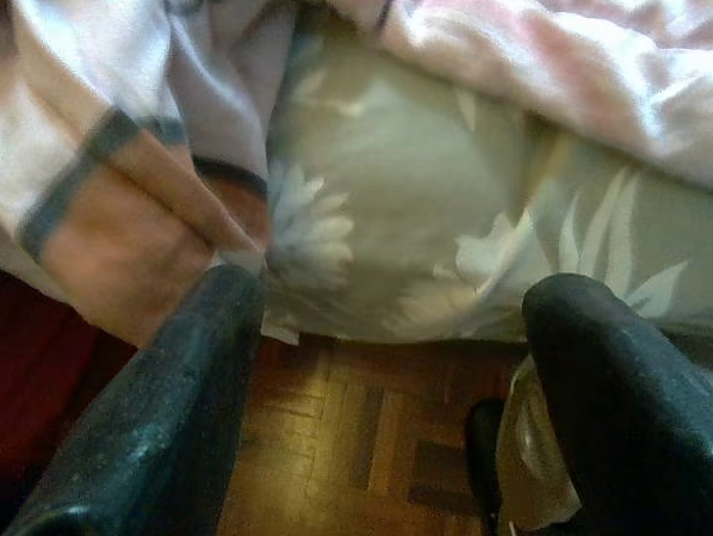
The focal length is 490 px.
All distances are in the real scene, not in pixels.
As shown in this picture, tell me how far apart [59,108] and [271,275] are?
0.128 metres

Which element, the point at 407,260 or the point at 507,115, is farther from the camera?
the point at 407,260

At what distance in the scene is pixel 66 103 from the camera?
0.152 m

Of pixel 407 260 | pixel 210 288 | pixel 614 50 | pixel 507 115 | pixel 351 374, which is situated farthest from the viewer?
pixel 351 374

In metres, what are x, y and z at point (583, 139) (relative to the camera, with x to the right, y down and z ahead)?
(0.093, -0.053, 0.193)

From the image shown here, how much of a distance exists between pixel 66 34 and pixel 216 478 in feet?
0.504

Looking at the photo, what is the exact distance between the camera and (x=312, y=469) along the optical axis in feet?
2.006

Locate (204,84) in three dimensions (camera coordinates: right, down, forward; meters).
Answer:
(-0.062, -0.074, 0.194)

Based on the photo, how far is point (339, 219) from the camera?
230 millimetres

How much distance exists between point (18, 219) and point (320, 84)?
0.434 feet

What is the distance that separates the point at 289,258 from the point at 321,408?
0.424 meters

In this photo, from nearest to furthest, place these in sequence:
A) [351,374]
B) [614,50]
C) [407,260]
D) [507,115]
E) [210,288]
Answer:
[210,288], [614,50], [507,115], [407,260], [351,374]

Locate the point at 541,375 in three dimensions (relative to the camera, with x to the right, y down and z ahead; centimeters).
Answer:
(3.8, 2.2, 9.8)

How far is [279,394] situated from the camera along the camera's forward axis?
0.639m

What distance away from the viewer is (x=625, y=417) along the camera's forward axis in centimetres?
6.7

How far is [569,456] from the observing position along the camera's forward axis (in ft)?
0.278

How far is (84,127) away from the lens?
153mm

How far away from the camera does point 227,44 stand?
0.199 metres

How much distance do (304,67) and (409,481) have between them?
0.518 meters

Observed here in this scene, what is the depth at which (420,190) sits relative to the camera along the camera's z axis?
0.714ft

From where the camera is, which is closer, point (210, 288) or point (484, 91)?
point (210, 288)

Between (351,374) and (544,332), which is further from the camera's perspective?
(351,374)

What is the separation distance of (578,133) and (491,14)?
0.059 meters
